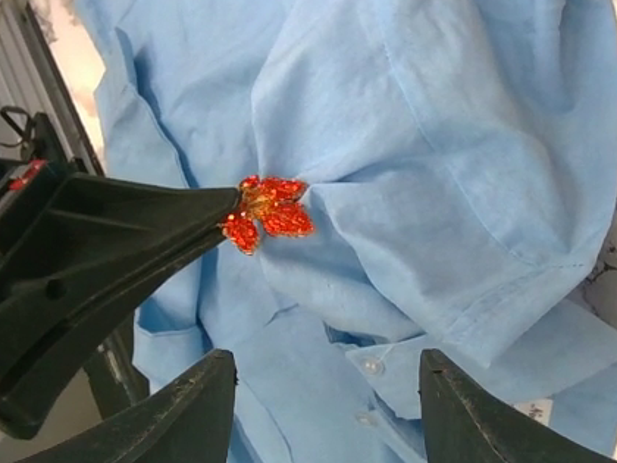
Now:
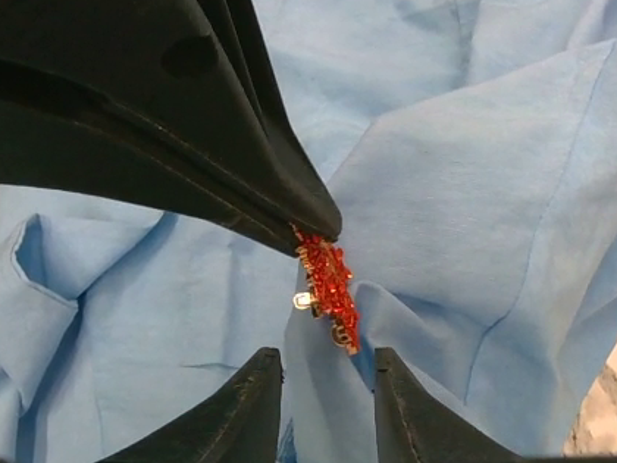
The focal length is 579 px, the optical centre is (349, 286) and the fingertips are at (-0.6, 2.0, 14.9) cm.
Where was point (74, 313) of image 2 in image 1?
[199, 332]
